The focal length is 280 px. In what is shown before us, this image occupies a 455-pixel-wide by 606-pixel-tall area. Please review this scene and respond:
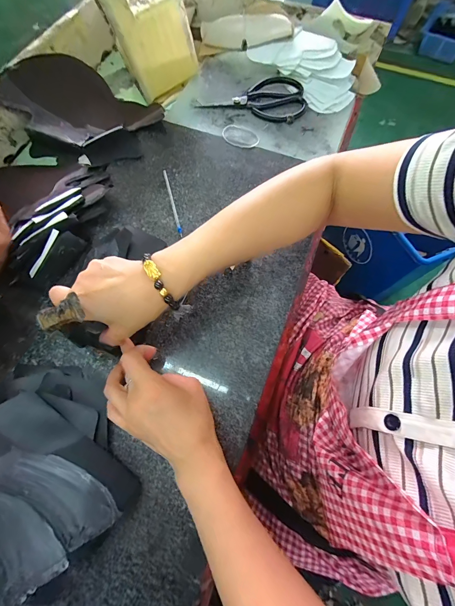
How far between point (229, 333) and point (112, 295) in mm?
146

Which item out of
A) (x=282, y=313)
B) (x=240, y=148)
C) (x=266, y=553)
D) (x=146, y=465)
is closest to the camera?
(x=266, y=553)

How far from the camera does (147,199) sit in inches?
16.85

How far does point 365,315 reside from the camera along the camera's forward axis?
35.5 centimetres

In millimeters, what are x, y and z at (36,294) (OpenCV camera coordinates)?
(-245, -11, 364)

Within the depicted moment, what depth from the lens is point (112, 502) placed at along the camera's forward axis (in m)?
0.26

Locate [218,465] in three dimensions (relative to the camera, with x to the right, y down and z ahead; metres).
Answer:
(-0.008, 0.143, 0.251)

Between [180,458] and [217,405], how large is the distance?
76 mm

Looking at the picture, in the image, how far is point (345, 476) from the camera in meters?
0.24

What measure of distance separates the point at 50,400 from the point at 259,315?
0.25m

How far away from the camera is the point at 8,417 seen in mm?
273

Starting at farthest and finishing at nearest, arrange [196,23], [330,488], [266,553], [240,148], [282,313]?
[196,23] > [240,148] > [282,313] > [330,488] > [266,553]

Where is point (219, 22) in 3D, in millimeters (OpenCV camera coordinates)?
(-15, -534, 543)

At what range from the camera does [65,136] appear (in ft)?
1.54

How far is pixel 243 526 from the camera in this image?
0.23 metres

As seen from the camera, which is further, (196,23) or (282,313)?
(196,23)

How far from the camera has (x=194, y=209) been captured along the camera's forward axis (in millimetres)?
423

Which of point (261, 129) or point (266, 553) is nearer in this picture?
point (266, 553)

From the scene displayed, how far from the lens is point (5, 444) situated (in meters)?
0.26

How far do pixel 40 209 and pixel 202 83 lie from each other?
0.39m

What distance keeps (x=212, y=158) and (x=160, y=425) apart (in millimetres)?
401

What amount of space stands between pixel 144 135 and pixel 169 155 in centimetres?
6.4

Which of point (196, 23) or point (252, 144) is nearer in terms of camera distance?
point (252, 144)
